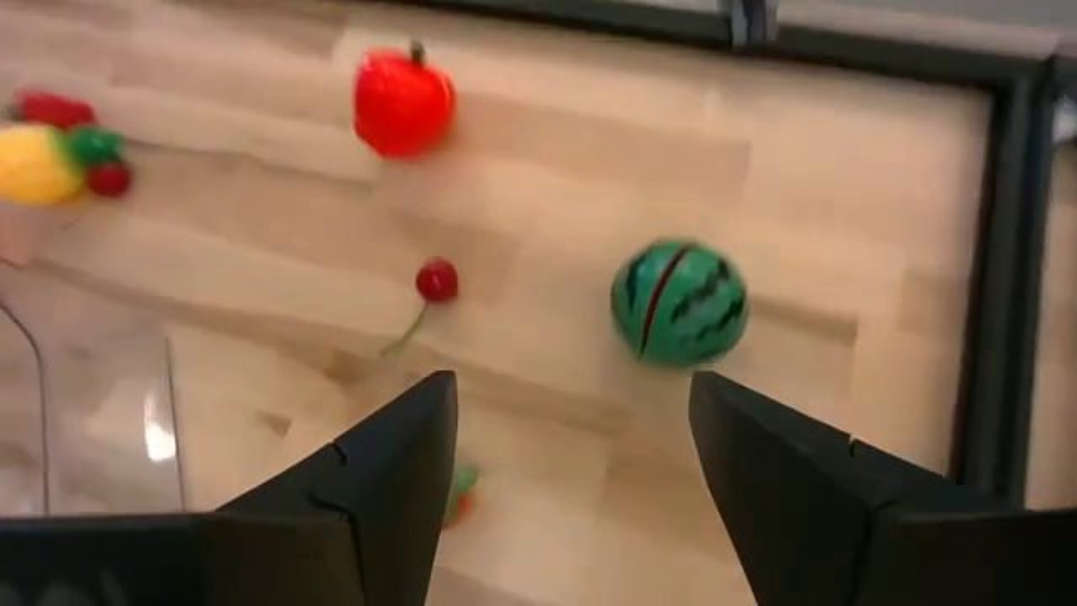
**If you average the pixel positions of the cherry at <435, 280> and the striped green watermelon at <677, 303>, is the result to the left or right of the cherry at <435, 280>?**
Right.

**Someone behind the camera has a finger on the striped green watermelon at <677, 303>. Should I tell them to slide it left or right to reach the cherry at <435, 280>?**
Left.

